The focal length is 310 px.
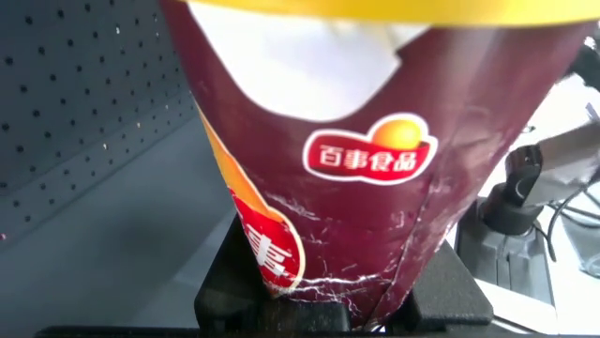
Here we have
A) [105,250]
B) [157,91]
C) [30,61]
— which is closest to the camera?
[30,61]

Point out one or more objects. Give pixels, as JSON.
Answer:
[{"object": "small red badge", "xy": [370, 155]}]

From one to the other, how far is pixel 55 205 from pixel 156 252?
118 millimetres

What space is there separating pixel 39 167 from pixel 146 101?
0.453 ft

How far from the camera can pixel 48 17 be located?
23.8 centimetres

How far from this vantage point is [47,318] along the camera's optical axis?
0.825 ft

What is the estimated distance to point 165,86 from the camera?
403mm

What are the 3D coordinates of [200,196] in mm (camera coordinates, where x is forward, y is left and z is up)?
(376, 122, -29)

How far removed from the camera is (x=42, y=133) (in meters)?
0.273

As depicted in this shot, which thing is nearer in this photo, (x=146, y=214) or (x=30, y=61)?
(x=30, y=61)

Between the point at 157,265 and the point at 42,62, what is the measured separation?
0.202m

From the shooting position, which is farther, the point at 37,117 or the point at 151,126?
the point at 151,126

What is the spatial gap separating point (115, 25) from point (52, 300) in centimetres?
26.0

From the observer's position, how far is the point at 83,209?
1.060ft

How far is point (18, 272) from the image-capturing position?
10.57 inches

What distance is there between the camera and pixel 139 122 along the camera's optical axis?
38.3cm

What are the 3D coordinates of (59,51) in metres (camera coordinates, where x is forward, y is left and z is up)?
(0.256, 0.203, 0.103)

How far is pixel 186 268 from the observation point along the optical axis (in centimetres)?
31.0
